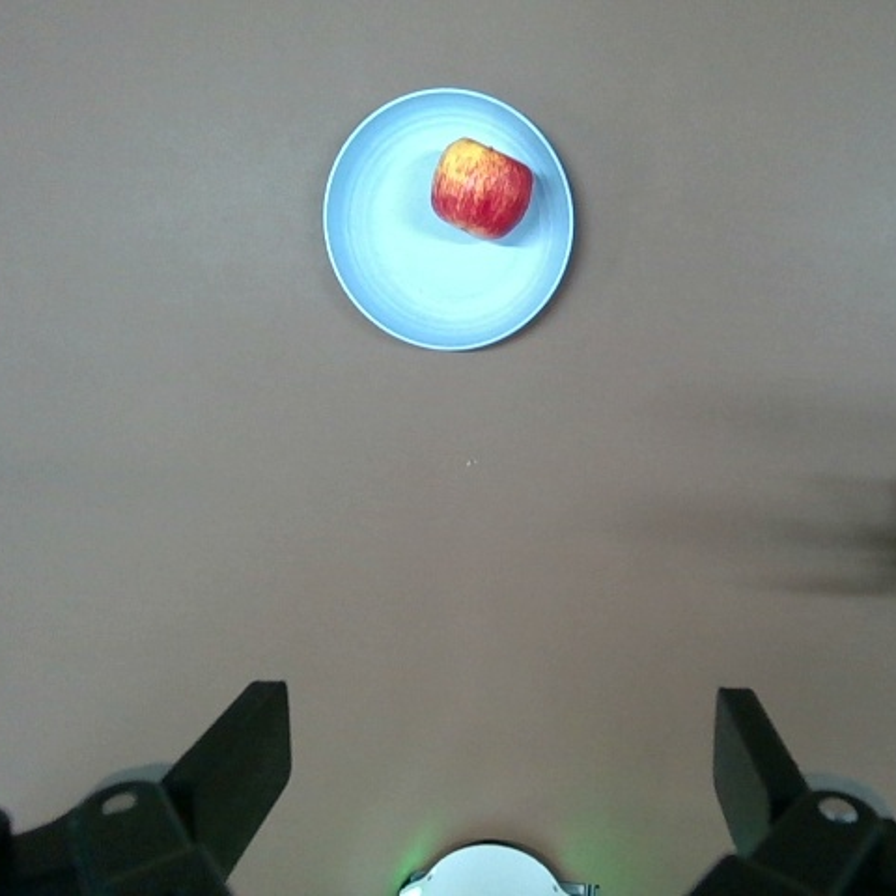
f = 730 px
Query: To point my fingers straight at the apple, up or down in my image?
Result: up
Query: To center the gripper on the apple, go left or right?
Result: left
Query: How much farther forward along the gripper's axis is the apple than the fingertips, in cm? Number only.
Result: 37.7
